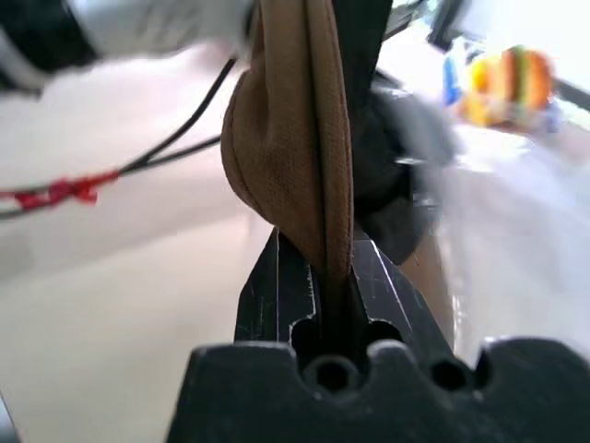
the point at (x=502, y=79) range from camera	16 inches
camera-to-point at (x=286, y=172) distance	3 inches
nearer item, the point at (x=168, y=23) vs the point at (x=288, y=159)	the point at (x=288, y=159)
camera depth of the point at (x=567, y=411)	2 inches
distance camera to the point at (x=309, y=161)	3 inches
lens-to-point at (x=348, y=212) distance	3 inches
